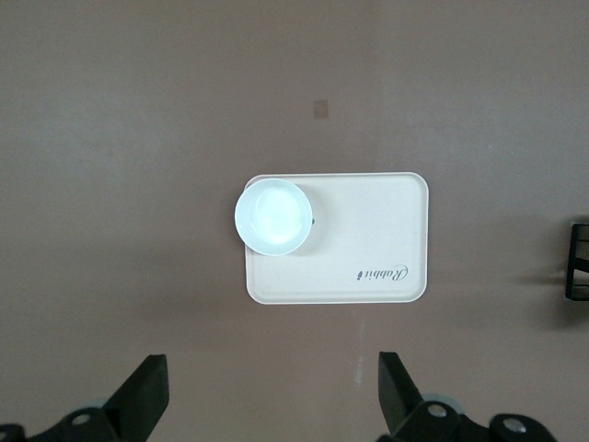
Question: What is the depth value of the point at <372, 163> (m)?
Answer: 0.591 m

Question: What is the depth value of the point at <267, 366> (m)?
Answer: 0.631 m

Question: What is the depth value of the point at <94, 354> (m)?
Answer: 0.634 m

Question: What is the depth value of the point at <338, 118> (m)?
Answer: 0.584 m

